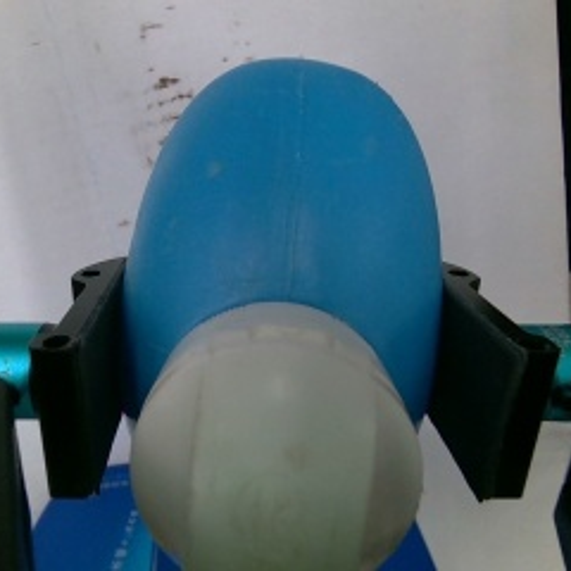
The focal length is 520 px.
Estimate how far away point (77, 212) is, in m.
0.350
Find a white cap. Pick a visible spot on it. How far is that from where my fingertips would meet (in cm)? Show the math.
Where the fingertips would meet: pixel (270, 314), depth ≈ 11.2 cm
White cap: pixel (277, 472), depth ≈ 5.7 cm
Forward = object depth − fingertip depth = 5.7 − 11.2 = -5.5 cm
Right of the fingertips ≈ -0.4 cm
Down from the fingertips ≈ 1.4 cm
Straight-line distance = √(forward² + right² + down²) = √((-5.5)² + (-0.4)² + 1.4²) = 5.7 cm
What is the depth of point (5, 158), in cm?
34.0
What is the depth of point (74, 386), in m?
0.078
